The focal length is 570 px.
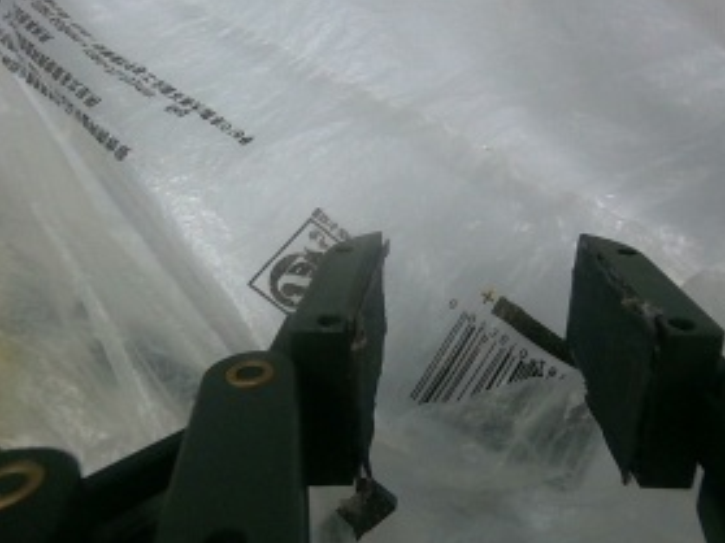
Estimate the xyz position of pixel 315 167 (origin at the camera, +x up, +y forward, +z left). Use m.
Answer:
(0.028, 0.151, 0.012)

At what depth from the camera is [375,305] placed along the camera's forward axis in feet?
0.29

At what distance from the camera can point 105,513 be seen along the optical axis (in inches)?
2.56

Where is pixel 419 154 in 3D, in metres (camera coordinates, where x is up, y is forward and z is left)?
(0.031, 0.150, -0.016)

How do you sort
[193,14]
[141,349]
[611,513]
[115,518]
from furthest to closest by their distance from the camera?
[193,14] → [141,349] → [611,513] → [115,518]

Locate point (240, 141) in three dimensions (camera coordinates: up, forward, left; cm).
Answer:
(3.5, 15.5, 3.2)

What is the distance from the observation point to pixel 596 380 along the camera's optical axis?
0.09 meters

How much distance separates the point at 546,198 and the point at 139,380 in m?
0.10

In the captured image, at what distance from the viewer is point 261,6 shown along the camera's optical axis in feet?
0.60

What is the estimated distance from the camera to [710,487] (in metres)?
0.07

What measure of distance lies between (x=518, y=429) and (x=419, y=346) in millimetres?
25

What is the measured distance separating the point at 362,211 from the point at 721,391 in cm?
9.6

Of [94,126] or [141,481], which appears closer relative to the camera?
[141,481]

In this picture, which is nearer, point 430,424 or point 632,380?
point 632,380

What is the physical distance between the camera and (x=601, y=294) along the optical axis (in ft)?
0.27

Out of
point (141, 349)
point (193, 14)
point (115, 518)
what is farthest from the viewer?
point (193, 14)

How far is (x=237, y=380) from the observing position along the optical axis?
70mm

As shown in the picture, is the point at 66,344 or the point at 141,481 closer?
the point at 141,481

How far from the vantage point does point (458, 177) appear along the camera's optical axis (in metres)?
0.15

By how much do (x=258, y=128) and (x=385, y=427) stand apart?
0.09 metres

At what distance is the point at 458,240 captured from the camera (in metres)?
0.14

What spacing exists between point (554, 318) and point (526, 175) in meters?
0.04

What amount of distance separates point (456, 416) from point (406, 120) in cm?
8.1
